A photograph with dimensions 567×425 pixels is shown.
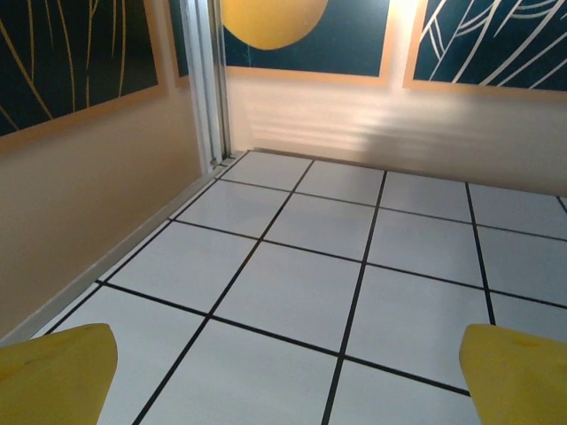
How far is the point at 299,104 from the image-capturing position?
0.493 metres

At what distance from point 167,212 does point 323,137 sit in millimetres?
241

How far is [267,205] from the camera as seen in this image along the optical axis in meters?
0.395

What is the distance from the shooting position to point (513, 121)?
0.415 m

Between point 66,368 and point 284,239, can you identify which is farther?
point 284,239

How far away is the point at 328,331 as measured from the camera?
0.249m

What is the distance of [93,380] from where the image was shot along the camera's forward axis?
0.277ft

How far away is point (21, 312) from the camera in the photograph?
288 millimetres

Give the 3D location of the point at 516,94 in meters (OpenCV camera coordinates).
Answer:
(0.272, -0.139, 0.402)

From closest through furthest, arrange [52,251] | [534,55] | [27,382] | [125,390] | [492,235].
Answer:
1. [27,382]
2. [125,390]
3. [52,251]
4. [492,235]
5. [534,55]

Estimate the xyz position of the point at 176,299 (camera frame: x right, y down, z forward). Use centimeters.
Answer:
(-8.2, 6.7, 27.4)

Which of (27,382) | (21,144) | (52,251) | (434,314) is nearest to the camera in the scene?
(27,382)

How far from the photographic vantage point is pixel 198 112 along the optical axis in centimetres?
50.5

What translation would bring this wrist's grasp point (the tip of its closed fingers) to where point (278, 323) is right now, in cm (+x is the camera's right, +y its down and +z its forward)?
(-0.4, 4.5, 16.1)

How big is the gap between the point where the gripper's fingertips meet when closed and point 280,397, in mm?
137

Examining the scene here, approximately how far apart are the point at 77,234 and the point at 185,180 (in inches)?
7.27

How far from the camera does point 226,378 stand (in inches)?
8.60

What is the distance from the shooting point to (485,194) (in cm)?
41.6

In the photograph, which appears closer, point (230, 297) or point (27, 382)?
point (27, 382)

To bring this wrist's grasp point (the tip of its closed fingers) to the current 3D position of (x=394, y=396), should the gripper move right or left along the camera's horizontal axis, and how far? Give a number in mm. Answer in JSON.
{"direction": "right", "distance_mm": 66}

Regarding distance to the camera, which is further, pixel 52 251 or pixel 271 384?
pixel 52 251

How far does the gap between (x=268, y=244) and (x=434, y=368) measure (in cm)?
17.2

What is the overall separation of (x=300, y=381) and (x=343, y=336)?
4.6cm

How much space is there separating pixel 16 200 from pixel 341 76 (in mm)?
383

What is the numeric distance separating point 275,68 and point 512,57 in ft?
0.929

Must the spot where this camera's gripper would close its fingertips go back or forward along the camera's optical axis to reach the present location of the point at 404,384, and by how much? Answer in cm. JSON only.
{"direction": "forward", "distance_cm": 12.2}

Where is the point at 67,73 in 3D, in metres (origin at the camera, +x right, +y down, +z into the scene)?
(-0.194, -0.128, 0.314)
